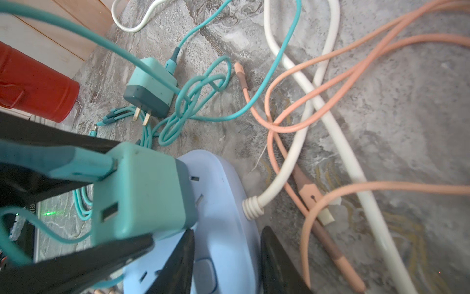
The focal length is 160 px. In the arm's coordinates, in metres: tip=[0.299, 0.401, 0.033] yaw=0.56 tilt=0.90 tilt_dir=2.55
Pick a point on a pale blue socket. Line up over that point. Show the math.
Pale blue socket: pixel (221, 203)
Spot straight below the gripper: (221, 237)
Error right in the image ~ 0.000 m
Error up in the image ~ 0.017 m
Image right, in the arm's axes = (cos(yaw), sin(yaw)) = (cos(0.56), sin(0.56)) = (0.847, 0.531)
Image up, in the arm's axes = (-sin(yaw), cos(yaw)) = (-0.531, 0.847)
Move = error right * image right + error up * image up = 0.000 * (0.847, 0.531) + 0.017 * (-0.531, 0.847) = (-0.009, 0.014) m
Target = tip + move = (0.299, 0.401) + (-0.009, 0.014) = (0.290, 0.415) m
Distance to move = sqrt((-0.009)**2 + 0.014**2) = 0.017 m
Lined up before moving (within 0.02 m)? 0.017 < 0.02, so yes
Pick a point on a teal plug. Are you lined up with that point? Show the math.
Teal plug: pixel (142, 190)
Spot straight below the gripper: (221, 237)
Error right in the image ~ -0.016 m
Error up in the image ~ 0.023 m
Image right, in the arm's axes = (cos(yaw), sin(yaw)) = (cos(0.56), sin(0.56)) = (0.847, 0.531)
Image up, in the arm's axes = (-sin(yaw), cos(yaw)) = (-0.531, 0.847)
Move = error right * image right + error up * image up = -0.016 * (0.847, 0.531) + 0.023 * (-0.531, 0.847) = (-0.026, 0.011) m
Target = tip + move = (0.299, 0.401) + (-0.026, 0.011) = (0.273, 0.412) m
Distance to move = sqrt((-0.026)**2 + 0.011**2) = 0.028 m
Lined up (within 0.02 m)? 0.028 >= 0.02, so no
